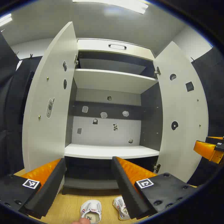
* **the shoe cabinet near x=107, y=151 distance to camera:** 19.2 inches
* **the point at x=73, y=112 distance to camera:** 26.0 inches
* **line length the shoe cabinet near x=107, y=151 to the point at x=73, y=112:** 15.1 inches
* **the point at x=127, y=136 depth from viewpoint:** 29.5 inches
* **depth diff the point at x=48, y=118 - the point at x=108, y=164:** -17.9 inches
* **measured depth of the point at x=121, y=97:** 30.7 inches
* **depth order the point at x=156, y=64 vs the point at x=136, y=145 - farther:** the point at x=136, y=145
